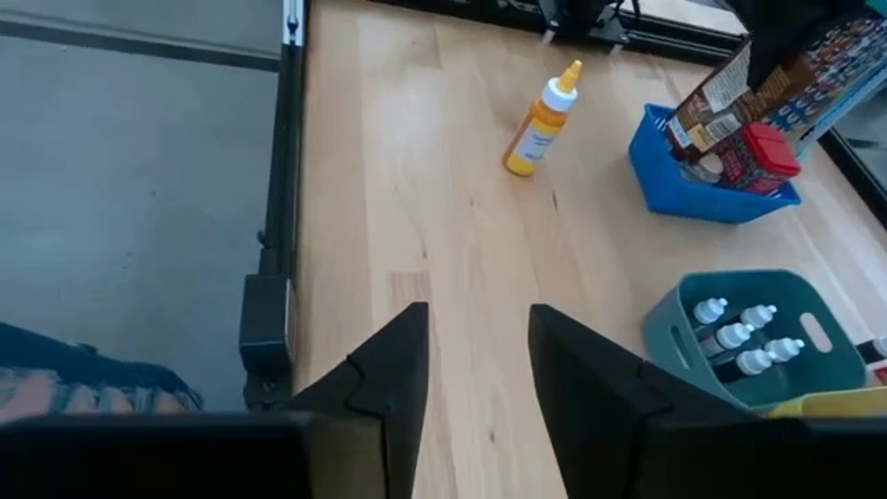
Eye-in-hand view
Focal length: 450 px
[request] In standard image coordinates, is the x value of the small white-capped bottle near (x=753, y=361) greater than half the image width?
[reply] yes
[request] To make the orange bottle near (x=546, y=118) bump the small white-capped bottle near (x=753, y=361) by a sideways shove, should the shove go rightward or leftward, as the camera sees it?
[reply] rightward
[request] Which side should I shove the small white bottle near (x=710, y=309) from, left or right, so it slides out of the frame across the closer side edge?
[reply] left
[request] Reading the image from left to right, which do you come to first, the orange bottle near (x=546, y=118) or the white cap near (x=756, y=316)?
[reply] the orange bottle
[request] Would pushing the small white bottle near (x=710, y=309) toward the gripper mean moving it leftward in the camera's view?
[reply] yes
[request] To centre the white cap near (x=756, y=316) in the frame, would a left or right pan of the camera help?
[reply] right
